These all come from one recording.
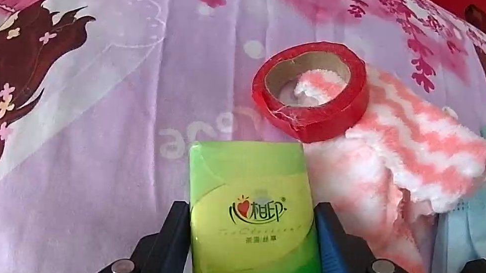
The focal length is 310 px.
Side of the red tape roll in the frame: right.
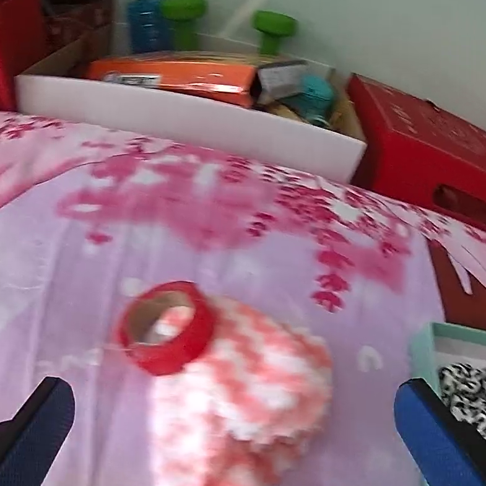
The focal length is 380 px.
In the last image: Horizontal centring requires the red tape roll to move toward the right.
